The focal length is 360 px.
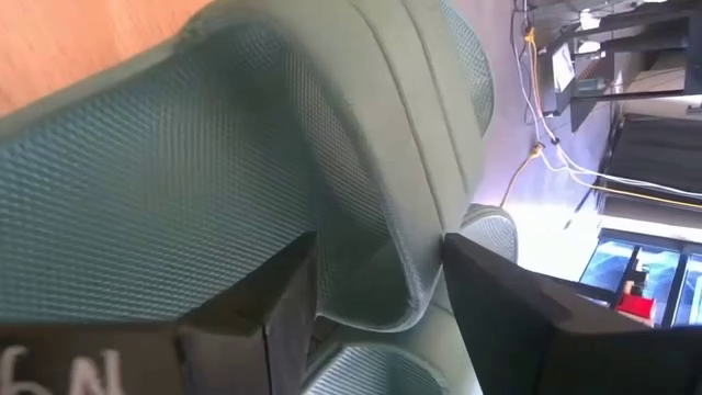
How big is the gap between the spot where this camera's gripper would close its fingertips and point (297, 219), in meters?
0.045

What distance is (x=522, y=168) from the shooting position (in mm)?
2938

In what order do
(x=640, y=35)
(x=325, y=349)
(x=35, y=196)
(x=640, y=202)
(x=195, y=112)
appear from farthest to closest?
(x=640, y=202) > (x=640, y=35) > (x=325, y=349) > (x=195, y=112) > (x=35, y=196)

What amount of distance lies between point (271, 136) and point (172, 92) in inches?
1.40

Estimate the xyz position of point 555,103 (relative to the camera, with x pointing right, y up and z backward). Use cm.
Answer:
(174.0, 79.0, -299.0)

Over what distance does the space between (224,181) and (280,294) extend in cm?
6.5

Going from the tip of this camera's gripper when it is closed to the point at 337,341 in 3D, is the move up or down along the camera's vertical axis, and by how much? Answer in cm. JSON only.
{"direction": "down", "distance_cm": 3.6}

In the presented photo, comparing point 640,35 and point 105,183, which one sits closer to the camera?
point 105,183

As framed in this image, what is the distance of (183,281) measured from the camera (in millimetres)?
117

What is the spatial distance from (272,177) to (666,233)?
17.718ft

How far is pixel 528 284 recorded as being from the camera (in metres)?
0.071

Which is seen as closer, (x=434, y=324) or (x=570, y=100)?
(x=434, y=324)

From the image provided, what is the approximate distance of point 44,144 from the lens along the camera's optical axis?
91 millimetres

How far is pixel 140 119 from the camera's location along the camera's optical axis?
0.105 metres

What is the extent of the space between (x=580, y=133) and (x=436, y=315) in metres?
4.367

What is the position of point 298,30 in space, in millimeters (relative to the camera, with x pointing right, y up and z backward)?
(-12, 40, -85)

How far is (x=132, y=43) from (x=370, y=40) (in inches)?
7.34

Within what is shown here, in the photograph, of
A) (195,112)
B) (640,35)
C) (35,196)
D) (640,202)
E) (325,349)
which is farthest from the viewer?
(640,202)

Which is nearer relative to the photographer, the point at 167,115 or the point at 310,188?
the point at 167,115

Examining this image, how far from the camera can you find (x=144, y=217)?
10.9 cm

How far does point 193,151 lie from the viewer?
0.116 m

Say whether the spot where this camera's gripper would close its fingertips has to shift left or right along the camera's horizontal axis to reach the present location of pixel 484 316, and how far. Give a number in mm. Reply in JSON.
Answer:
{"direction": "right", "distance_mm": 19}

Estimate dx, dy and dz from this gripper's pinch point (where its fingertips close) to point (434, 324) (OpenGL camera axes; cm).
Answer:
(2.3, -3.1, -2.9)

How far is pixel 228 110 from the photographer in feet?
0.396

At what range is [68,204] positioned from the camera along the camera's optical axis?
3.80 inches

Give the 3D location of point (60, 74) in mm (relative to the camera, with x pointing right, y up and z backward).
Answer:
(-153, 65, -188)

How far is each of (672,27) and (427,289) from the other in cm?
362.1
